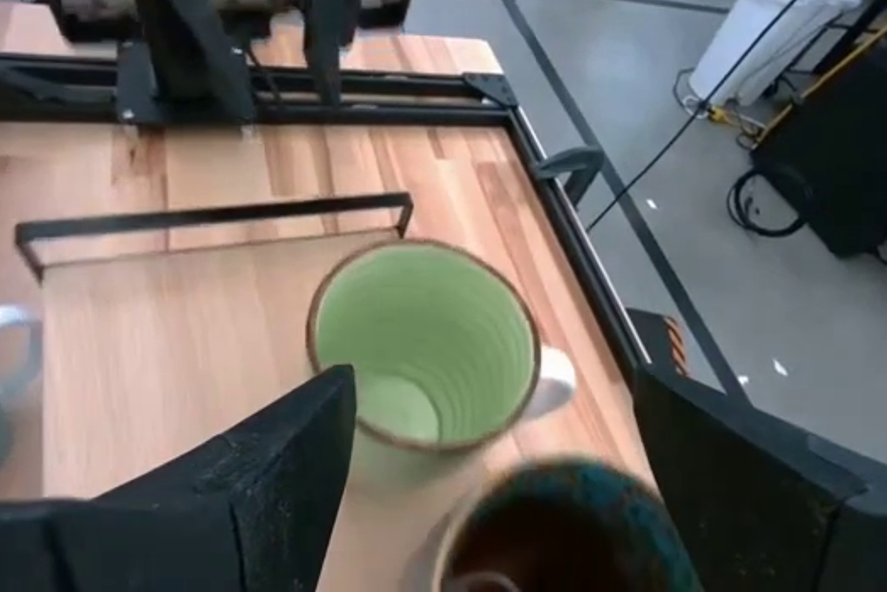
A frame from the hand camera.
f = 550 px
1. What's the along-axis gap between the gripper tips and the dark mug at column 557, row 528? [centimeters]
6.9cm
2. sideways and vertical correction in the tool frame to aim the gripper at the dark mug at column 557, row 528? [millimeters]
right 29mm, down 102mm
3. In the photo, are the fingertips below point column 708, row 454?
no
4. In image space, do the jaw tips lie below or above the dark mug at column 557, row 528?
above
